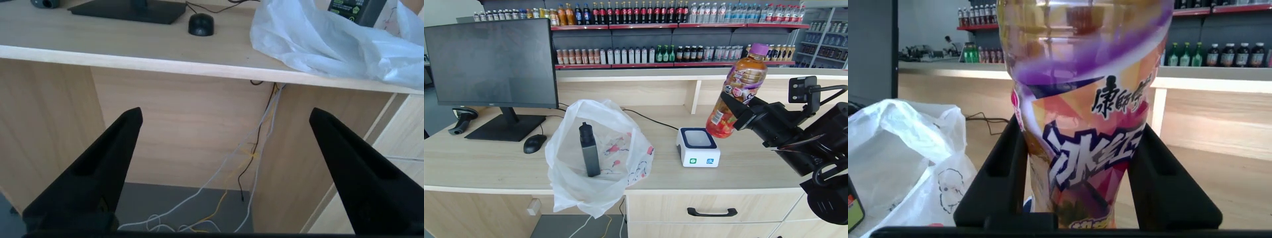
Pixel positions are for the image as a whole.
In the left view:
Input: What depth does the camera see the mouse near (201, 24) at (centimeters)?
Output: roughly 40.3 cm
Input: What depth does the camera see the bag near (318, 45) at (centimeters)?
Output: roughly 28.7 cm
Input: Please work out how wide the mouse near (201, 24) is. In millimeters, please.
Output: roughly 49 mm
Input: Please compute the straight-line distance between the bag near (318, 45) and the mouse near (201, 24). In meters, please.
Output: roughly 0.215 m
